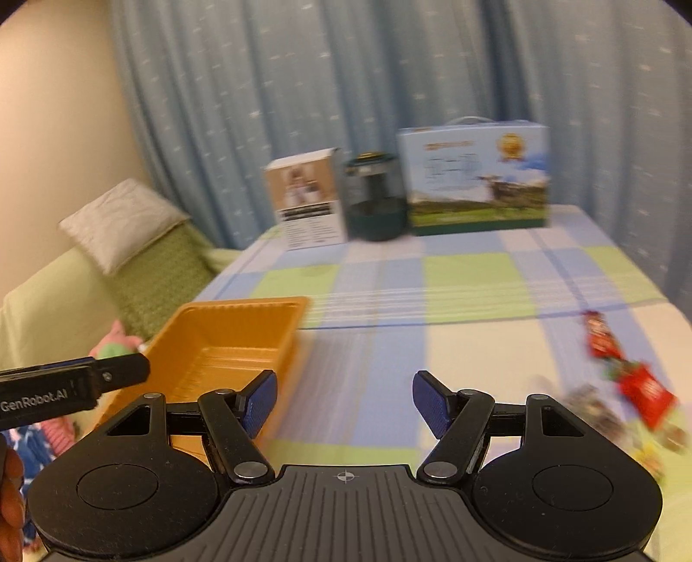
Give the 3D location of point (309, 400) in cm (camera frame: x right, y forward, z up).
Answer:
(-4.0, 34.2, -11.1)

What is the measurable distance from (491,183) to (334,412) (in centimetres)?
47.8

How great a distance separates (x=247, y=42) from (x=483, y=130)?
2.757ft

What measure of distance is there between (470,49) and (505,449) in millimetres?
744

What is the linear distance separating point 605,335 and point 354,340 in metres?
0.316

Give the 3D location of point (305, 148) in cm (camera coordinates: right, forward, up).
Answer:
(-12.4, 94.9, 47.8)

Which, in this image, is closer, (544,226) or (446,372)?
(446,372)

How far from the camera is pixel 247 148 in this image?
1062mm

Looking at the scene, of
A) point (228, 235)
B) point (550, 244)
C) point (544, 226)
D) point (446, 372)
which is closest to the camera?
point (446, 372)

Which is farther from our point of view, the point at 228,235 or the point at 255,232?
the point at 228,235

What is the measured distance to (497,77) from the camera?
1.890 feet

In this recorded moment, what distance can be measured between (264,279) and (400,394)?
0.371 meters

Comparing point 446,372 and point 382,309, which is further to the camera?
point 382,309

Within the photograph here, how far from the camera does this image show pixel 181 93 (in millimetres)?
1015

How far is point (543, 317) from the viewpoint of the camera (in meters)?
0.357

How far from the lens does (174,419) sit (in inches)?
3.11

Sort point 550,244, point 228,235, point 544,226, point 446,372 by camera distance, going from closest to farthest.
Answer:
point 446,372 → point 550,244 → point 544,226 → point 228,235

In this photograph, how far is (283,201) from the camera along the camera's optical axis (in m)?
0.630

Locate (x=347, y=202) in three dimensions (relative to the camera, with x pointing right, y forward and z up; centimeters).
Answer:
(0.6, 61.7, 18.9)

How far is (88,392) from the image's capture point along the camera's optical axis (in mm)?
115

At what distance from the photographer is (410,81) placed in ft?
2.365

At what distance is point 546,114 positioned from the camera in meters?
0.540

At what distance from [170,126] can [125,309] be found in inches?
32.47
